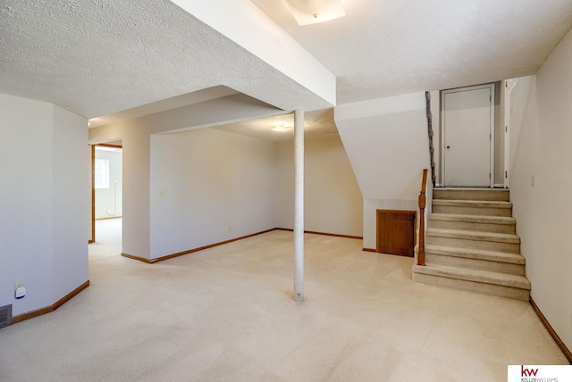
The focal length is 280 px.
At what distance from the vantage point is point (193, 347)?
86.0 inches

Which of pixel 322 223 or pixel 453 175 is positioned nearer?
pixel 453 175

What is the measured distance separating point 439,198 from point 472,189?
49 cm

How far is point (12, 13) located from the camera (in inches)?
52.5

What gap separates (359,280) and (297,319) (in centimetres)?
134

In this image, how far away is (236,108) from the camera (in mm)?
3582

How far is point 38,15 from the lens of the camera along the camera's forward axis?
1347mm

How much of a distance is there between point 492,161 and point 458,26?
3959mm

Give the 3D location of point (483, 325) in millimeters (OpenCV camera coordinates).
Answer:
(1769, 1202, 2504)

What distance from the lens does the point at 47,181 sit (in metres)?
2.82

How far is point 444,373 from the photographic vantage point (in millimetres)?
1886

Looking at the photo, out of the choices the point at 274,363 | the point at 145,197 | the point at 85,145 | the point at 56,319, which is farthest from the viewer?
the point at 145,197

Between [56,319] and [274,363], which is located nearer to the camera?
[274,363]

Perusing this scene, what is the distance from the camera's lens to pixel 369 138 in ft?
13.0

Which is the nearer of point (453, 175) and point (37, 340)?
point (37, 340)

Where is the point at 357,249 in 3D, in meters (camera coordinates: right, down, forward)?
(1.38, 1.12, 5.38)

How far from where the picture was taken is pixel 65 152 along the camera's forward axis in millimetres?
3068

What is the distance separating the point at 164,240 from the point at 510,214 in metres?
5.19

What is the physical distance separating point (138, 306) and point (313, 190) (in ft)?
15.7

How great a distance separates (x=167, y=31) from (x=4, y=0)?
26.2 inches

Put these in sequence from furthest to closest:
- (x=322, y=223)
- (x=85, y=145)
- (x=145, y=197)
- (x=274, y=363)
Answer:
(x=322, y=223)
(x=145, y=197)
(x=85, y=145)
(x=274, y=363)

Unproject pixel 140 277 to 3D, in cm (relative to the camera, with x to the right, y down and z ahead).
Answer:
(-197, 117, 381)

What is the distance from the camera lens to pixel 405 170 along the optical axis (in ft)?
14.2
